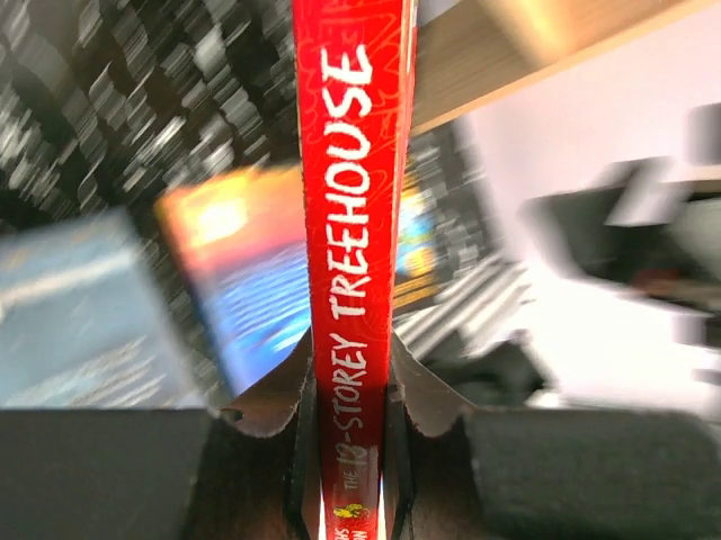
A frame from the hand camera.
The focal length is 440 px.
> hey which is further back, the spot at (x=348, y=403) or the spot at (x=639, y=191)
spot at (x=639, y=191)
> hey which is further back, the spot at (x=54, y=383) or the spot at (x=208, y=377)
spot at (x=208, y=377)
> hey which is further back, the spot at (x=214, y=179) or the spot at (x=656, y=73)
spot at (x=656, y=73)
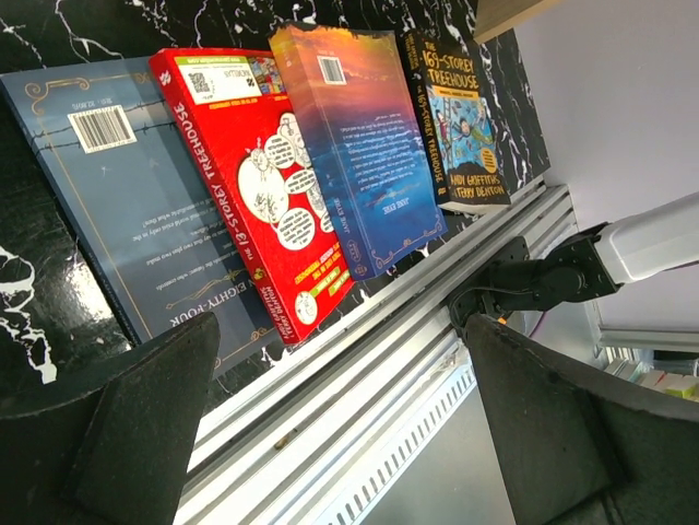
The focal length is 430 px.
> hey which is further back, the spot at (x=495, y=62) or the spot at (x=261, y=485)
spot at (x=495, y=62)
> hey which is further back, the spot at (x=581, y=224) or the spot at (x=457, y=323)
spot at (x=581, y=224)
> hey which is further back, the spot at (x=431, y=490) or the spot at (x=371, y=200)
spot at (x=431, y=490)
